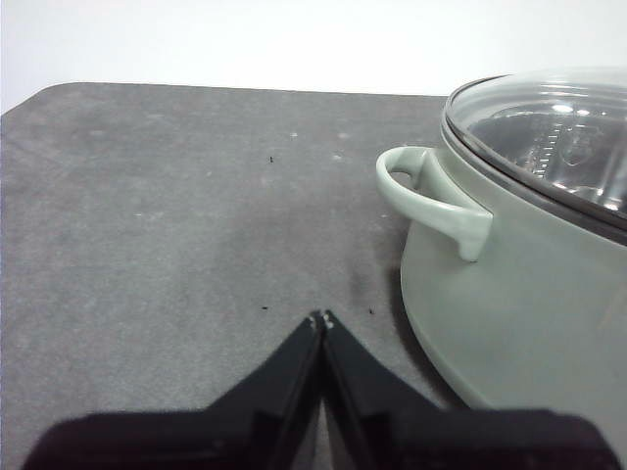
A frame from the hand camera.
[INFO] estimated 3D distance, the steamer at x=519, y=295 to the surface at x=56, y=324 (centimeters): 27
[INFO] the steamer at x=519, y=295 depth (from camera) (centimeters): 18
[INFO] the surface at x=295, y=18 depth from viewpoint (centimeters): 69
